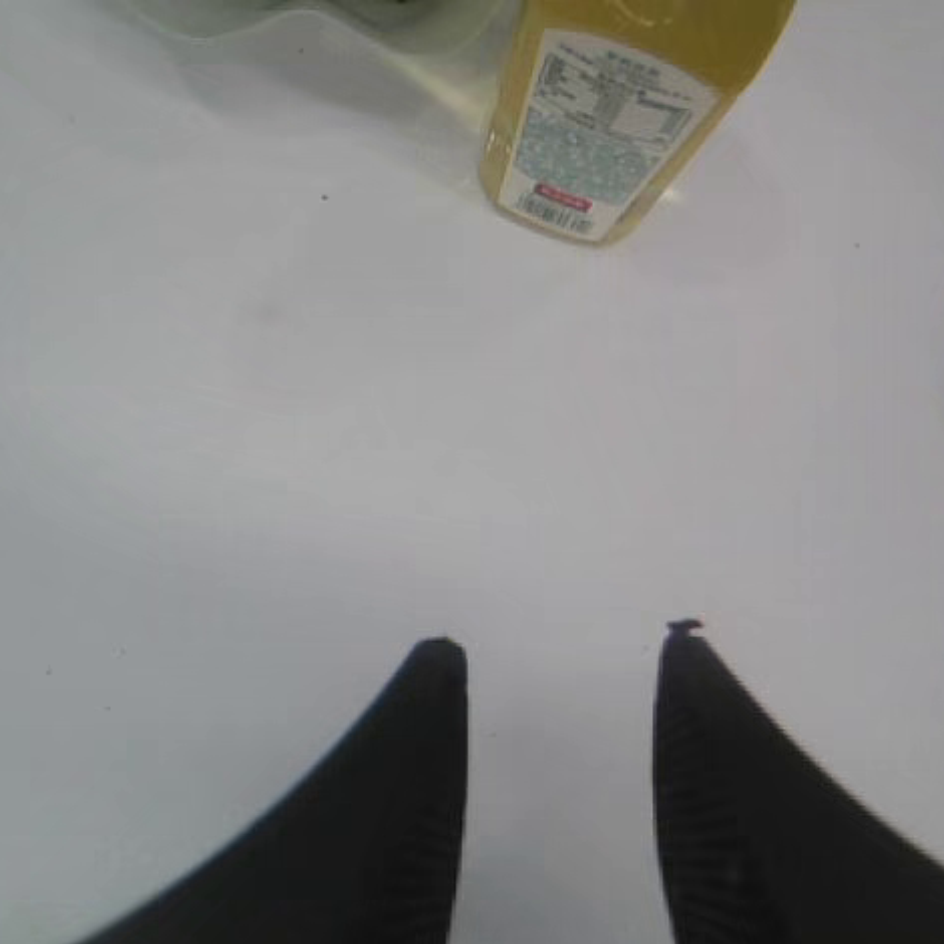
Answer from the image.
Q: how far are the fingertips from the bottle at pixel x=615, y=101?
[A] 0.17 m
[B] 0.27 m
A

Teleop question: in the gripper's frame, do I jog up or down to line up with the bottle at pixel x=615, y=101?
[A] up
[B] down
A

